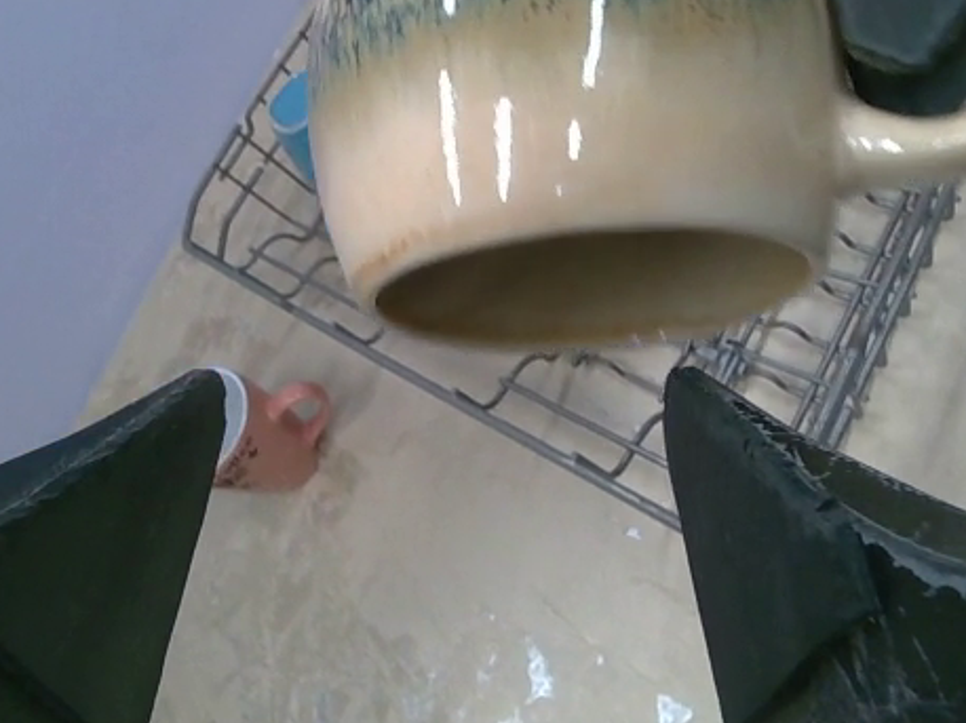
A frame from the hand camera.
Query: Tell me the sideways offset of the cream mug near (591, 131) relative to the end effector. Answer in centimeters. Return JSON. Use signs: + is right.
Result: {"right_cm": 2.2}
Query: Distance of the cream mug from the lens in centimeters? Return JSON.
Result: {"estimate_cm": 11.2}
